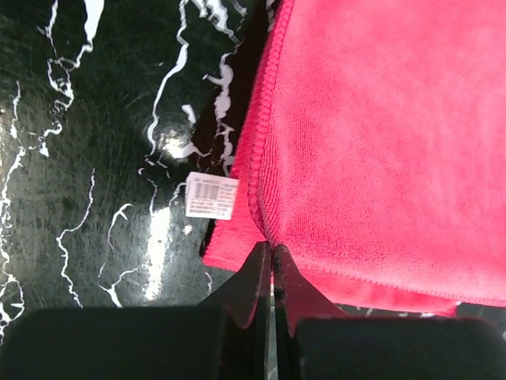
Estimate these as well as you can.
> What's the grasp width for the small white label tag?
(A) 8 mm (B) 15 mm (C) 29 mm (D) 56 mm
C
> how far between the small white label tag seen at (210, 194) and the cloth seen at (404, 107)
(A) 200 mm (B) 87 mm (C) 132 mm
C
> Can you tell how far the cloth is from the camera?
(A) 217 mm (B) 419 mm
A
> Depth to the small white label tag, please.
(A) 98 mm (B) 211 mm
B
